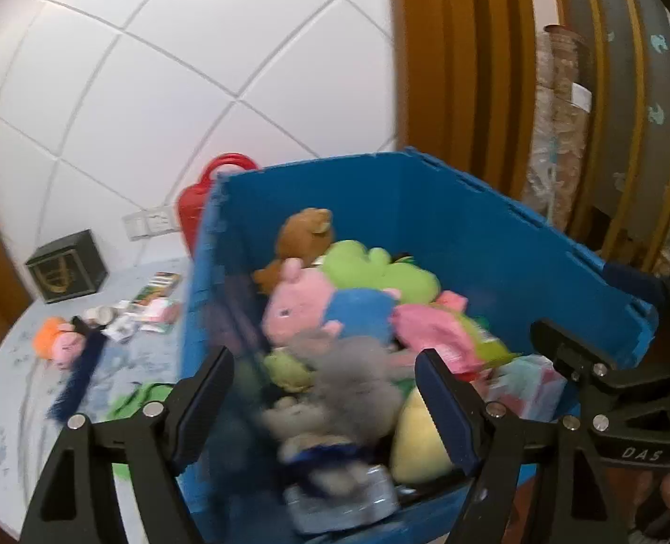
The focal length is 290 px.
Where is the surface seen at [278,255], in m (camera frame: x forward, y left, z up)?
(0.506, 0.099, 0.029)

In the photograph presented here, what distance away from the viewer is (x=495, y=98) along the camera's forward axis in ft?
2.051

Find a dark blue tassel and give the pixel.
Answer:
(80, 375)

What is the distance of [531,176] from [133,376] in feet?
4.176

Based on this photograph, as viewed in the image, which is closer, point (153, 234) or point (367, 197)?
point (367, 197)

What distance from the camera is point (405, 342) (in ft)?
1.106

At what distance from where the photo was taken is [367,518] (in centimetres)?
16.4

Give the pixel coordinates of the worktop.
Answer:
(7, 403)

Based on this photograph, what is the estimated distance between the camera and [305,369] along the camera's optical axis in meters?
0.342

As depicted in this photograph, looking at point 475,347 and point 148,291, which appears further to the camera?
point 148,291

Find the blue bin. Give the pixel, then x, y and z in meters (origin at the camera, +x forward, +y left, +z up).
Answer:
(488,238), at (0.384, -0.227, 0.049)

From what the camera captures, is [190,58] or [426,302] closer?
[426,302]

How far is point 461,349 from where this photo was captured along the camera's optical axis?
0.906 ft

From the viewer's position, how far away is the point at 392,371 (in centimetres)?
28.4

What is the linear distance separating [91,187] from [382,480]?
963 mm

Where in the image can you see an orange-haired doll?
(59, 340)

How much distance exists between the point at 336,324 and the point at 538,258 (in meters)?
0.276

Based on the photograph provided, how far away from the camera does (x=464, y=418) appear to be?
71 mm

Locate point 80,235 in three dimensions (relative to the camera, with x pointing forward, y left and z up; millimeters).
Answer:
(620, 765, 112)

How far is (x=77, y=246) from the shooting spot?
23.35 inches

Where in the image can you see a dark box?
(68, 274)

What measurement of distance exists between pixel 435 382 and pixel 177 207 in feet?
2.275
